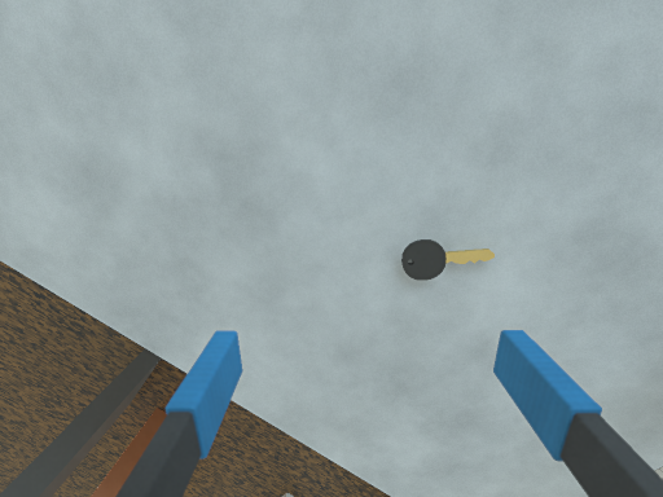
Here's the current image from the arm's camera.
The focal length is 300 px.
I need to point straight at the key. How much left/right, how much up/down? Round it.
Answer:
right 5 cm, up 1 cm
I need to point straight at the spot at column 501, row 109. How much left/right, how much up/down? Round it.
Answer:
right 7 cm, up 9 cm
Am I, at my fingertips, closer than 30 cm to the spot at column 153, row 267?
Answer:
yes
